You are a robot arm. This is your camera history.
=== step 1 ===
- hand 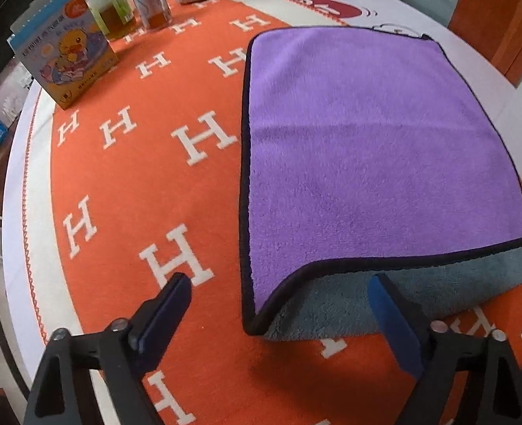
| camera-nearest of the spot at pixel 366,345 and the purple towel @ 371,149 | The spot at pixel 366,345 |
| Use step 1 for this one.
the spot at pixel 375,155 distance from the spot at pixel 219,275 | 15 centimeters |
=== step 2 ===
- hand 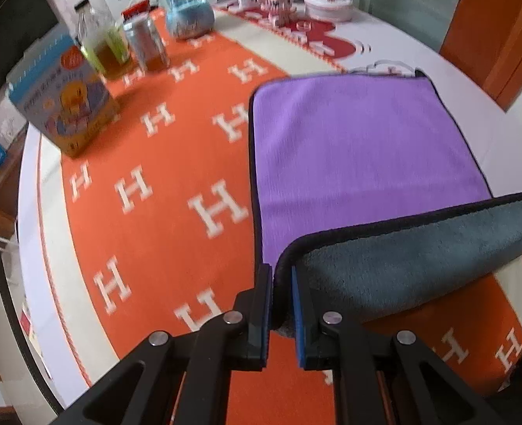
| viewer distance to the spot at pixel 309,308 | 8 centimeters |
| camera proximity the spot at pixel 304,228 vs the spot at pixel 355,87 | The spot at pixel 304,228 |
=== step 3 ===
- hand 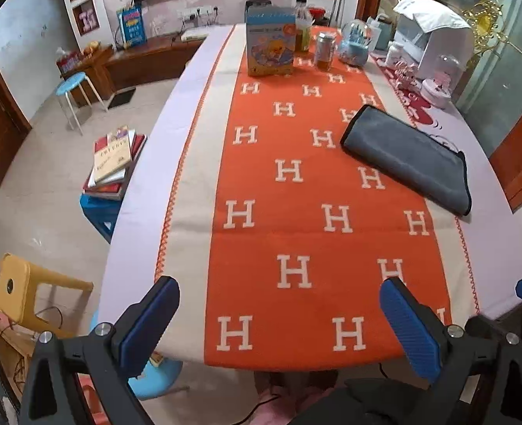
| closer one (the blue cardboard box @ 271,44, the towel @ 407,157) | The towel |
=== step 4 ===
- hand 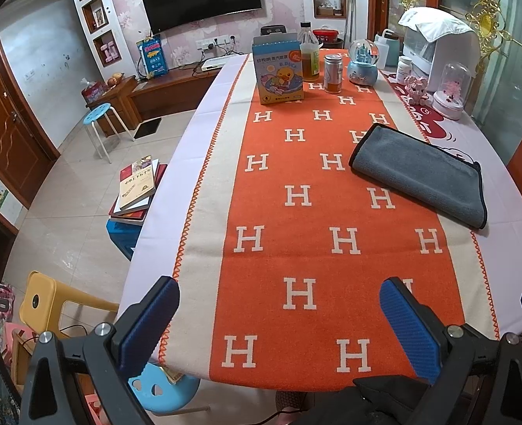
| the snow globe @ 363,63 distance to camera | 58 centimeters |
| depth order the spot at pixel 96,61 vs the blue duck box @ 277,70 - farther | The spot at pixel 96,61 |
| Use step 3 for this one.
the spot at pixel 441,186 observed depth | 36 centimeters |
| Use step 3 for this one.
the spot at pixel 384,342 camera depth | 26 centimeters |
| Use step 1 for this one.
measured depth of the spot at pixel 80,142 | 22 centimeters |
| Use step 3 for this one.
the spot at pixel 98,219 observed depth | 75 centimeters |
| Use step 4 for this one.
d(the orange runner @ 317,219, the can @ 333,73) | 45 centimeters |
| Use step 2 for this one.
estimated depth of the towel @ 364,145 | 24 centimeters |
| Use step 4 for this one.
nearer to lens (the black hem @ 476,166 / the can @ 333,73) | The black hem |
